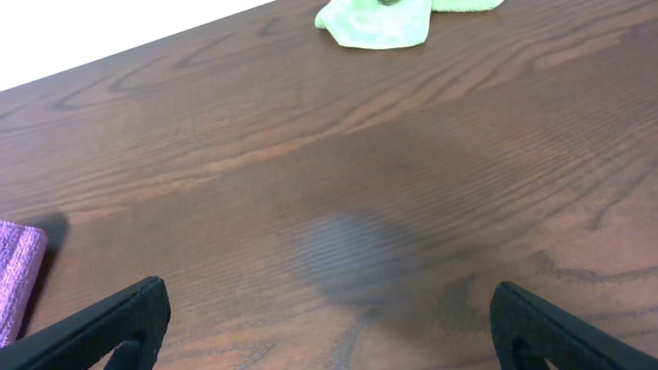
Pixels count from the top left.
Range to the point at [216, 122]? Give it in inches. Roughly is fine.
16 inches

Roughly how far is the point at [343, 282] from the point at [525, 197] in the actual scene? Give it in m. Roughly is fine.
0.17 meters

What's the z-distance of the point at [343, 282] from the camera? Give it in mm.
270 millimeters

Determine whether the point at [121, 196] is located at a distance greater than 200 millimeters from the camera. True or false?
true

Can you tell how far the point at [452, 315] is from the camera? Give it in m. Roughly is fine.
0.24 meters

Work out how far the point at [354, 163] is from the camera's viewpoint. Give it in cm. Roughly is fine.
34 centimeters

